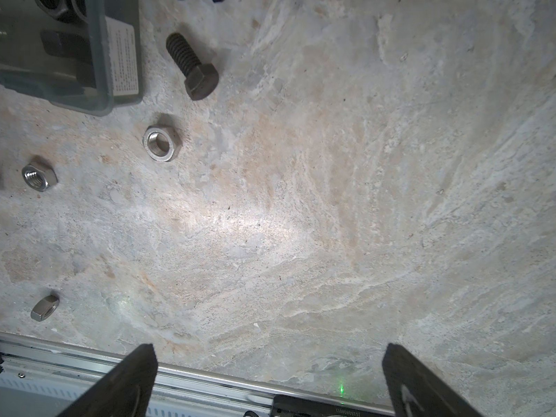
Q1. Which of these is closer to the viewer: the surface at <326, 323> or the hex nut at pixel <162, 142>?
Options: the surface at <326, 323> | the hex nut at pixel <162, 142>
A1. the hex nut at pixel <162, 142>

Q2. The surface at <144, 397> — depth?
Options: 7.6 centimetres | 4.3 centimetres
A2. 7.6 centimetres

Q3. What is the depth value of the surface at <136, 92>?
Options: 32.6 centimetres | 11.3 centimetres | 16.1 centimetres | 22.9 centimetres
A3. 16.1 centimetres

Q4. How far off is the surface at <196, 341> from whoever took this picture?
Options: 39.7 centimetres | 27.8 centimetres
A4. 27.8 centimetres

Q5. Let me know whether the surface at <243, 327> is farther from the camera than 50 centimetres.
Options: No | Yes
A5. No

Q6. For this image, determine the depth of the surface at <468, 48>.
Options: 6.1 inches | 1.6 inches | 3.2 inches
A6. 6.1 inches

